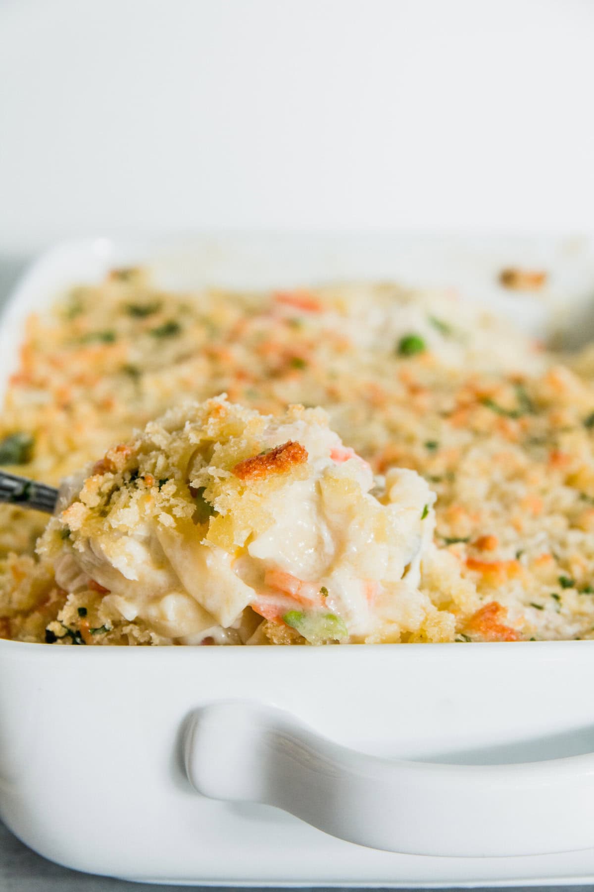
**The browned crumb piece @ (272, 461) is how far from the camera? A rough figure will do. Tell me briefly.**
About 30 centimetres from the camera.

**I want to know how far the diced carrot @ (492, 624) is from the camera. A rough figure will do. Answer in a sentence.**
That's 32 centimetres.

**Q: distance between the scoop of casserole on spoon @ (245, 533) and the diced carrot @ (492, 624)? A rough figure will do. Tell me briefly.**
Around 7 centimetres, point to point.

